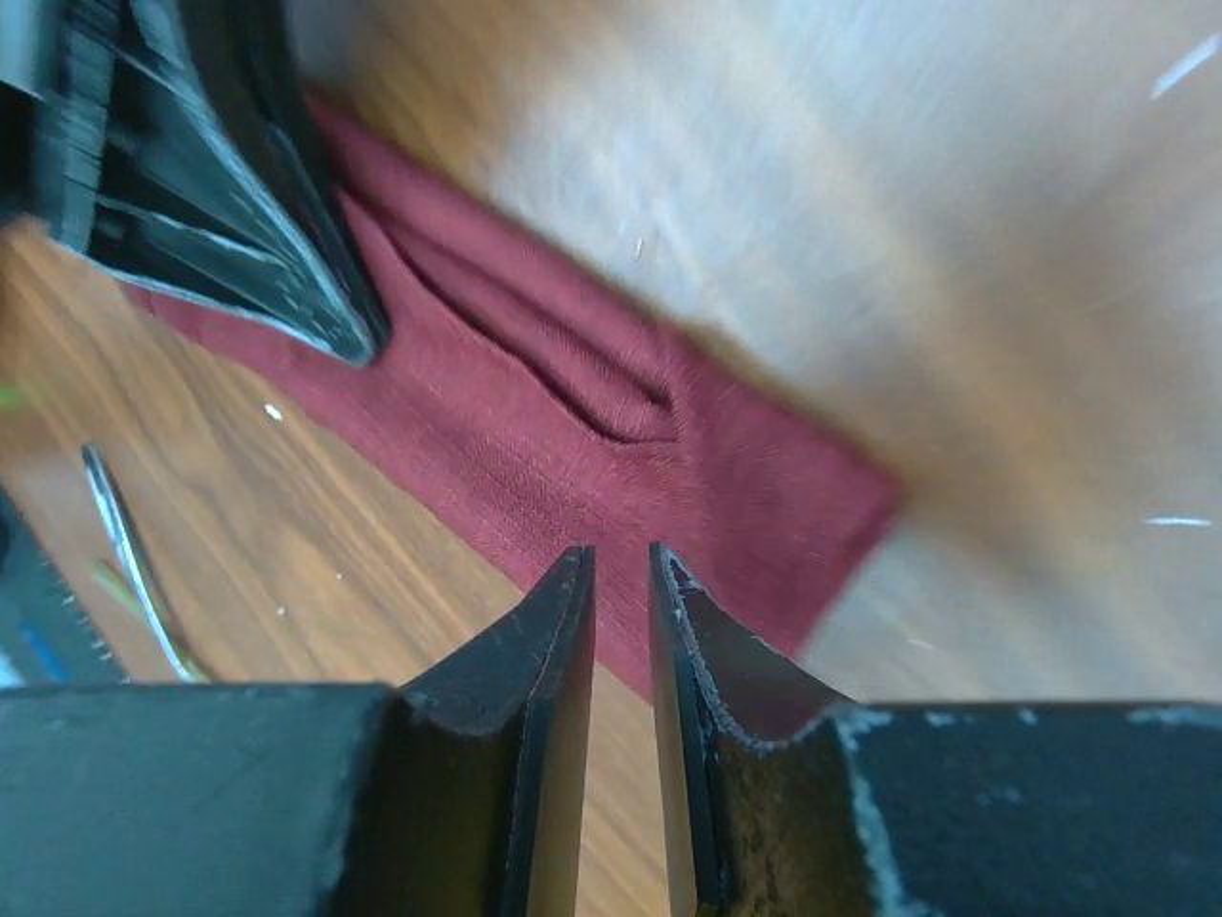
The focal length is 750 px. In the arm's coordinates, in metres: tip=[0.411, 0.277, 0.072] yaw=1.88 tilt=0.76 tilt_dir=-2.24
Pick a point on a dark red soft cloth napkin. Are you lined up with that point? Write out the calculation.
Dark red soft cloth napkin: at (548, 419)
Where the gripper would land if it went straight down: (707, 499)
Gap right in the picture ≈ -0.048 m
Gap up in the picture ≈ 0.015 m
Picture right, in the arm's axes = (cos(yaw), sin(yaw)) = (cos(1.88), sin(1.88)) = (-0.304, 0.953)
Picture up, in the arm's axes = (-sin(yaw), cos(yaw)) = (-0.953, -0.304)
Move = gap right · picture right + gap up · picture up = -0.048 · (-0.304, 0.953) + 0.015 · (-0.953, -0.304) = (0.000, -0.050) m
Target = tip + move = (0.411, 0.277) + (0.000, -0.050) = (0.411, 0.227) m
Distance to move = √(0.000² + (-0.050)²) = 0.050 m
Lined up (within 0.02 m)? 0.050 ≥ 0.02, so no
